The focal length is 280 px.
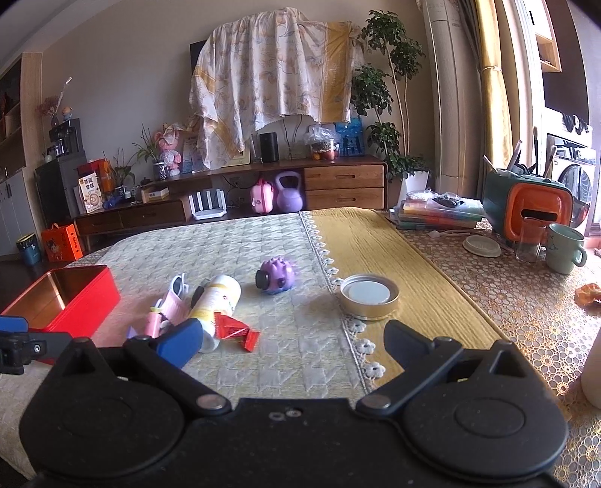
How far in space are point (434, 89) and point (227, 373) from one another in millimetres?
1956

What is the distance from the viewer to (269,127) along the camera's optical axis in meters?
1.861

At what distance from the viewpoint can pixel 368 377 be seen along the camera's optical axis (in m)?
0.243

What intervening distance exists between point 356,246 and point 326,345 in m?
0.267

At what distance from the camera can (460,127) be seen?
136.9cm

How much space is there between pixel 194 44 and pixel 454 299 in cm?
222.2

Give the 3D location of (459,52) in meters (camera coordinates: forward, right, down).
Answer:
(1.149, 1.014, -1.255)

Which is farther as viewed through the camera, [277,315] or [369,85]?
[369,85]

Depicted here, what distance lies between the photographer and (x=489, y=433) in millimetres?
38

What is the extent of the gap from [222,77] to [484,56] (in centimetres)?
170.5

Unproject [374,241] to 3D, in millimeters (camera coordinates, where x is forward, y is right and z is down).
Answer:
(532, 155, -29)

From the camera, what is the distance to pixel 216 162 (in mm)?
1890

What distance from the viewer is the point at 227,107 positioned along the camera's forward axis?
1.701m

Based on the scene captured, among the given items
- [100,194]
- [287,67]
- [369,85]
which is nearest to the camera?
[369,85]

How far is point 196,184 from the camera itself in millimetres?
1894

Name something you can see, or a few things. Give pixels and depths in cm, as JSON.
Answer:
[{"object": "round metal lid", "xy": [369, 296], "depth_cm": 33.7}, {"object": "yellow runner", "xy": [376, 240], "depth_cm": 53.6}]

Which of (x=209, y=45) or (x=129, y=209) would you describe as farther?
(x=129, y=209)

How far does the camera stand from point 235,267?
48.2 cm
